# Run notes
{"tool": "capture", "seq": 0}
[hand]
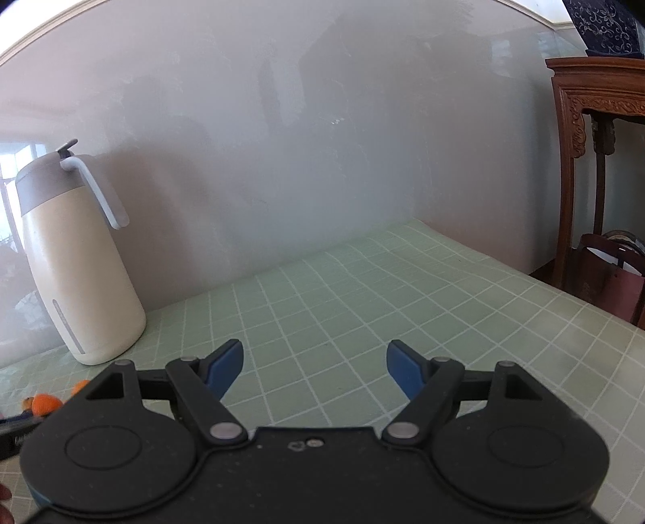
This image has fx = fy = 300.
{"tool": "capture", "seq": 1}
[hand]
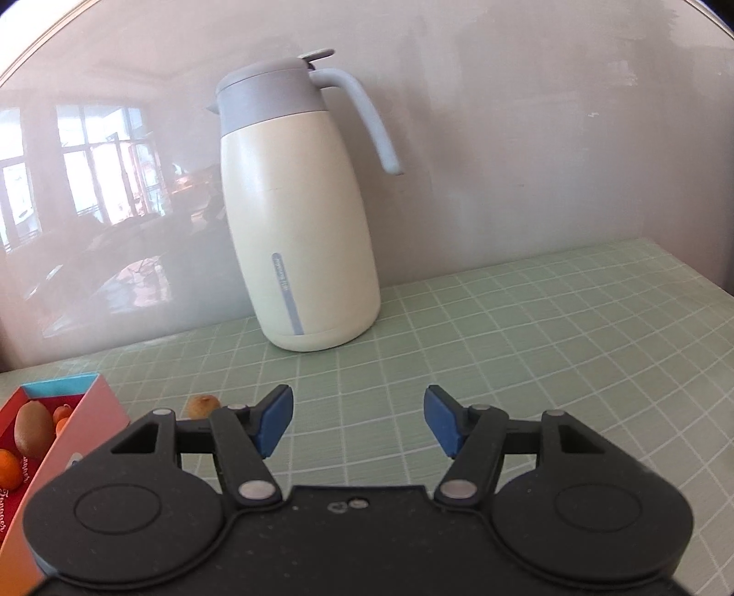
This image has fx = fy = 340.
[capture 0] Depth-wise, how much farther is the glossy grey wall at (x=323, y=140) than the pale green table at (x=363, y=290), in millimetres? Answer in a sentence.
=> Depth difference is 86 mm.
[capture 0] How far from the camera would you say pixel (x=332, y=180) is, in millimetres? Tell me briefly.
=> About 448 mm.
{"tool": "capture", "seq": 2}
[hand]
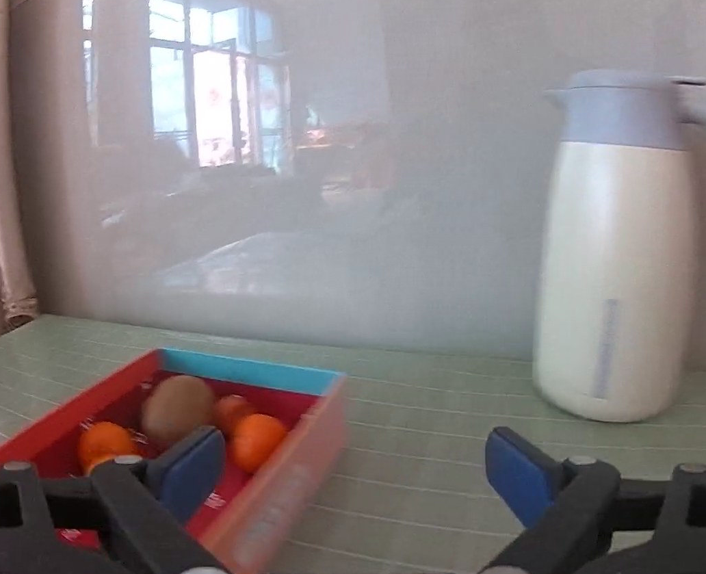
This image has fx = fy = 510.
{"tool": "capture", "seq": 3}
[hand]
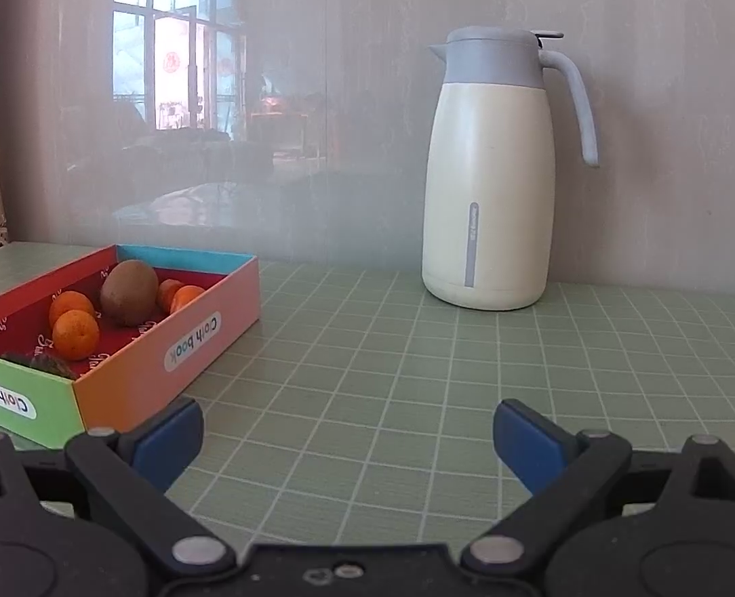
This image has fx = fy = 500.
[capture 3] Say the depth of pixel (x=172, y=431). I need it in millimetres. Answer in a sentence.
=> I'd say 107 mm.
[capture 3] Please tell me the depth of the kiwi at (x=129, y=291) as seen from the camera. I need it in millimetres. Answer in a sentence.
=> The depth is 398 mm.
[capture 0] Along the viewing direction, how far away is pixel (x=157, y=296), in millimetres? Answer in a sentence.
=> It's roughly 416 mm from the lens.
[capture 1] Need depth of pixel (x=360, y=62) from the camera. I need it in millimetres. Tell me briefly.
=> Depth: 308 mm.
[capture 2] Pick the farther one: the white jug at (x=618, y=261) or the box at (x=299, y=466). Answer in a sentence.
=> My answer is the white jug.
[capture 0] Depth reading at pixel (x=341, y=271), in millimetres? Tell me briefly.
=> Roughly 390 mm from the viewpoint.
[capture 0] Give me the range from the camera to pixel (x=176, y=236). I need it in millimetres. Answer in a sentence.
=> It's about 400 mm away.
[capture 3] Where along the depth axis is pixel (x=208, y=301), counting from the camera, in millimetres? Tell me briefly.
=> Depth: 346 mm.
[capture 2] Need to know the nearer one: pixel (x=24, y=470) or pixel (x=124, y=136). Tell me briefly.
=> Pixel (x=24, y=470), it seems.
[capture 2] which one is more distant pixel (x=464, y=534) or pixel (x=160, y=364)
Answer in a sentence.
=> The farther one is pixel (x=160, y=364).
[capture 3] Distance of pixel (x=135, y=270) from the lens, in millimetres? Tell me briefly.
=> 411 mm or so.
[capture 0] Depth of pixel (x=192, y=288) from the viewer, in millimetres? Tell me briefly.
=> Close to 432 mm.
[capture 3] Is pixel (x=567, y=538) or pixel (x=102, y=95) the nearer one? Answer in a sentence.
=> Pixel (x=567, y=538) is closer to the camera.
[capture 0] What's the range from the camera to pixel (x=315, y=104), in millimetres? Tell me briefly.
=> About 401 mm from the camera.
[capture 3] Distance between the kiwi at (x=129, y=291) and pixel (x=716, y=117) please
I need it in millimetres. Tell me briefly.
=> About 643 mm apart.
